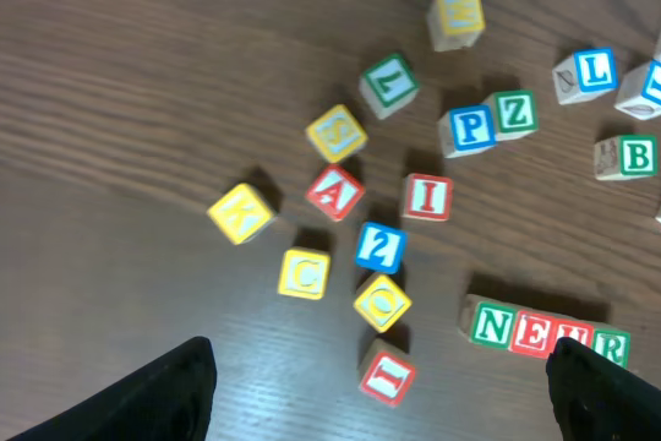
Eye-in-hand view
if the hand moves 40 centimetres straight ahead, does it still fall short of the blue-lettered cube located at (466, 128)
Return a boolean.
False

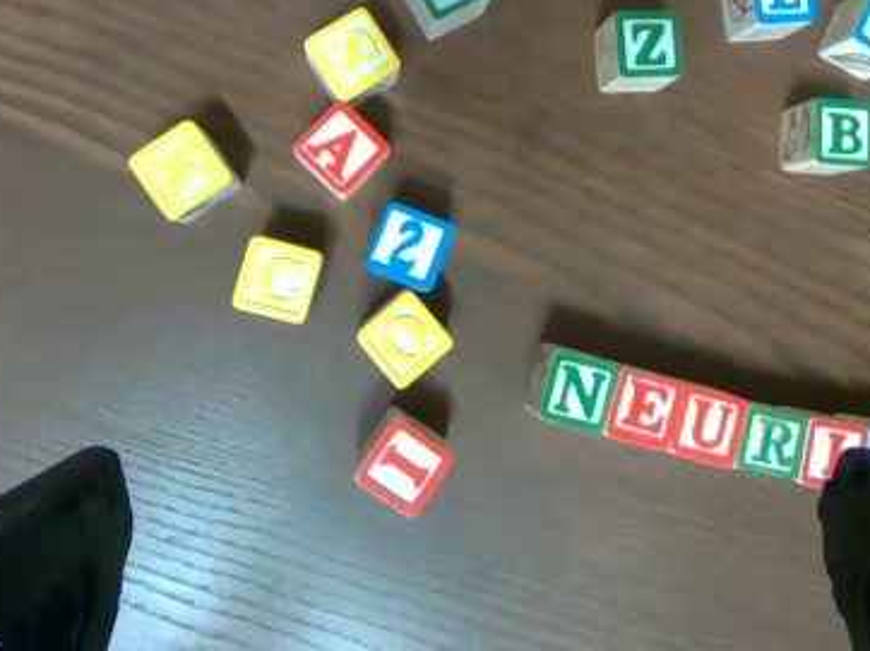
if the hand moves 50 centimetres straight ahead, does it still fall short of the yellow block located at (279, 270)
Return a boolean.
False

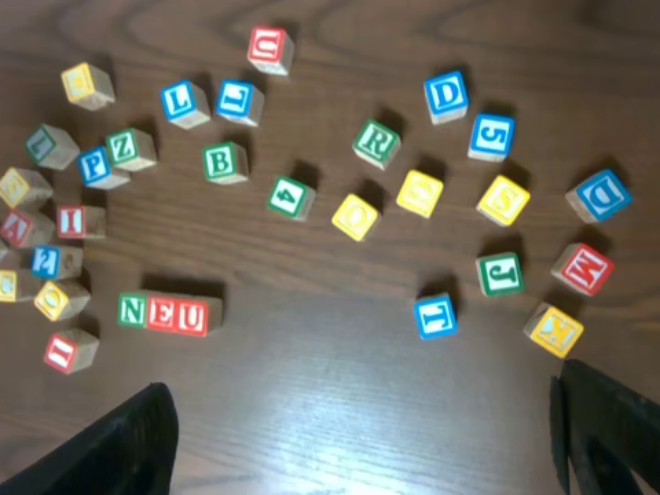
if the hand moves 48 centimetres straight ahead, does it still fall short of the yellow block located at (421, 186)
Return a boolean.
False

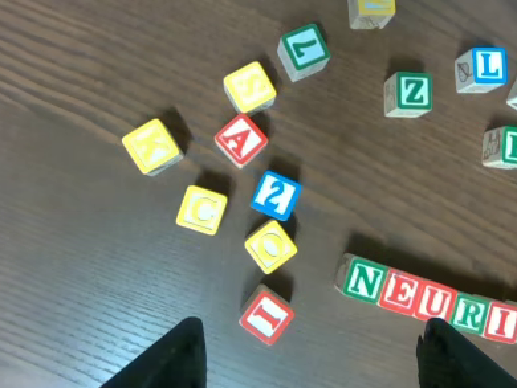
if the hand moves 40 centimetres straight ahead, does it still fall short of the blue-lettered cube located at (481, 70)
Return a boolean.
False

